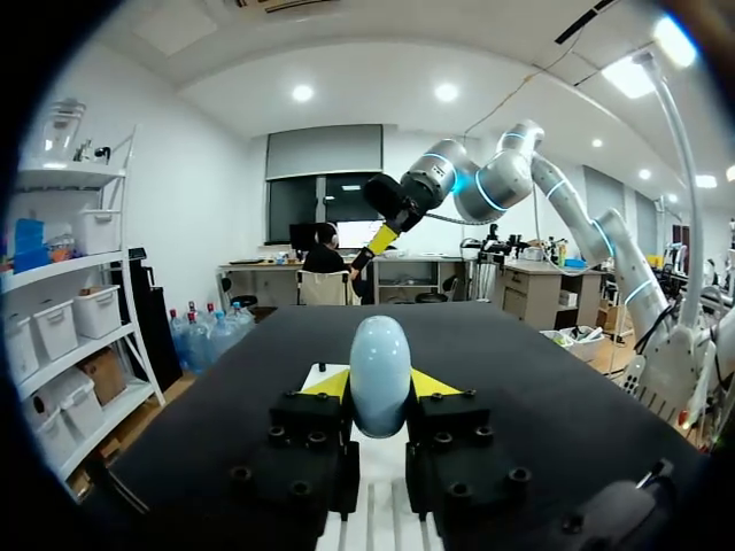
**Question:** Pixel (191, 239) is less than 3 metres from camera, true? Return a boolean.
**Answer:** true

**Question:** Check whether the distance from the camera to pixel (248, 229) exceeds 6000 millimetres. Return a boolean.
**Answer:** false

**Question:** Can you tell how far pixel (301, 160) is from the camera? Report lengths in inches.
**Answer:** approx. 109.5 inches

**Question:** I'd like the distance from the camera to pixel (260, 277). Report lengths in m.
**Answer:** approx. 2.772 metres

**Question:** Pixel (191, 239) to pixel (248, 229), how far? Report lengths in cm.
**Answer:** approx. 109.8 centimetres

